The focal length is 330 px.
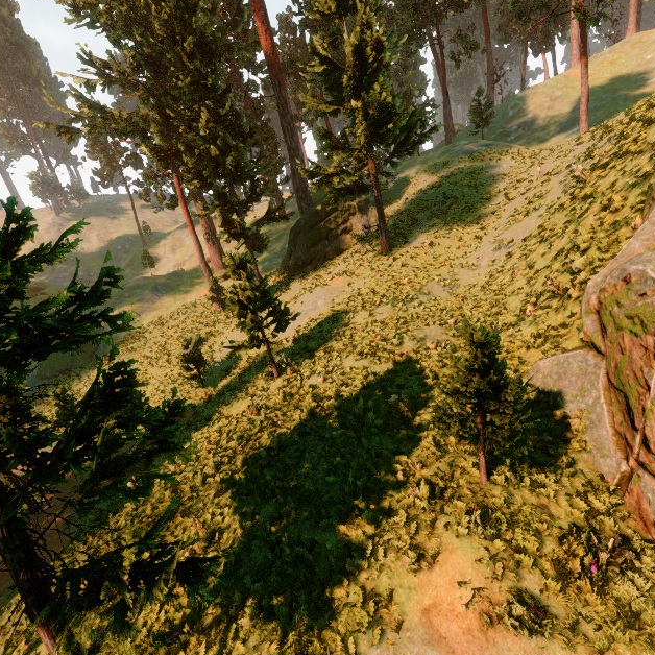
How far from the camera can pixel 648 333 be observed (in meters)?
6.23

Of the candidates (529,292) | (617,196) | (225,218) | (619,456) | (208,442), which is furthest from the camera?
(225,218)

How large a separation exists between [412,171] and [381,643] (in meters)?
38.9

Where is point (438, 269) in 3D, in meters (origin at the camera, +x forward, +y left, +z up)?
(19.66, -6.51, 3.39)

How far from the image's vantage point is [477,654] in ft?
17.6

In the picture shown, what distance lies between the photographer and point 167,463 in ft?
49.5

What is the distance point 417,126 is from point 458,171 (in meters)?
10.4

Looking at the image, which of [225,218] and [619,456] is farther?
[225,218]

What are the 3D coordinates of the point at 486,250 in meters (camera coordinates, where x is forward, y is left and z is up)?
(18.52, -8.78, 4.23)

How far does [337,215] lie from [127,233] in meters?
59.3

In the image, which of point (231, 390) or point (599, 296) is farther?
point (231, 390)

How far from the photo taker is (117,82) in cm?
3701

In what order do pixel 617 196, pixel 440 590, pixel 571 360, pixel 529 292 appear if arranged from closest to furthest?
pixel 440 590
pixel 571 360
pixel 617 196
pixel 529 292

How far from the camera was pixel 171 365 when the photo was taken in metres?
25.6

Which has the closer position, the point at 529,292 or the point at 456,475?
the point at 456,475

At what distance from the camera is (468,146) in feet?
110

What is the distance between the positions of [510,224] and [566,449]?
14247mm

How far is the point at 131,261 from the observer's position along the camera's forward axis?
196 ft

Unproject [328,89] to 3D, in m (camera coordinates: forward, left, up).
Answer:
(21.95, -0.02, 15.65)

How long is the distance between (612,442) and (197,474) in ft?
40.8

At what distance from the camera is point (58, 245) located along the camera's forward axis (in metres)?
5.03

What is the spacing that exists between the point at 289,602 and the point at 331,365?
8632 mm

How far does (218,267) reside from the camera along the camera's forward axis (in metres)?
41.3
